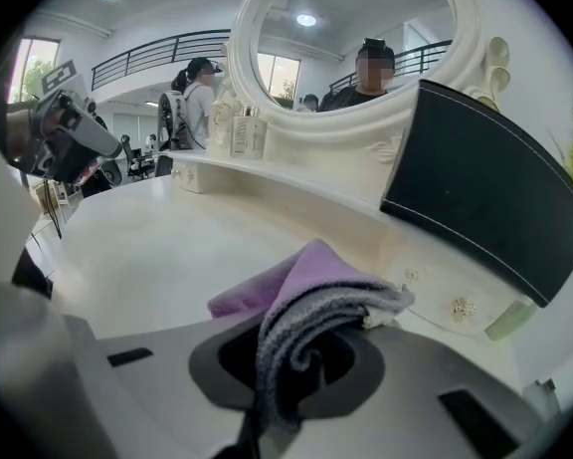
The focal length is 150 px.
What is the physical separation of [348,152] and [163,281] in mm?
304

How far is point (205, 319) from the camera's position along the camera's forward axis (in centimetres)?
10.7

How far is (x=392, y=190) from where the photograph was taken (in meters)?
0.09

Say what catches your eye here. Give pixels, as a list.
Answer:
- cloth (306, 305)

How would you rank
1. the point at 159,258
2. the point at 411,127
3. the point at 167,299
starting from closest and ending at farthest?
the point at 411,127 < the point at 167,299 < the point at 159,258

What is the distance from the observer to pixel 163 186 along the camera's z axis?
35.5 centimetres

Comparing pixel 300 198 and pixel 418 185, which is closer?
pixel 418 185

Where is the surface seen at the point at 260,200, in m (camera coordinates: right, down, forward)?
(-0.060, -0.065, 0.333)

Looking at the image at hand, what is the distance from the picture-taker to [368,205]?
0.401 feet

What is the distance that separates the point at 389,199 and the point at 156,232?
286 millimetres

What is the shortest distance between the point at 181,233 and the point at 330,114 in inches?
11.54

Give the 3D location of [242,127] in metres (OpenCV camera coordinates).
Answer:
(-0.079, -0.181, 0.234)

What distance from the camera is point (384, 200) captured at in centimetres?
9.5

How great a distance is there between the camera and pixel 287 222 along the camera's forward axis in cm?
26.6

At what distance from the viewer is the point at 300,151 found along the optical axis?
0.865ft

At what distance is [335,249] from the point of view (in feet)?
0.71

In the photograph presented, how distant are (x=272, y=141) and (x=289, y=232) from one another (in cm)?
18.7

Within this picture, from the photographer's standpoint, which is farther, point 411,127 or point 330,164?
point 330,164
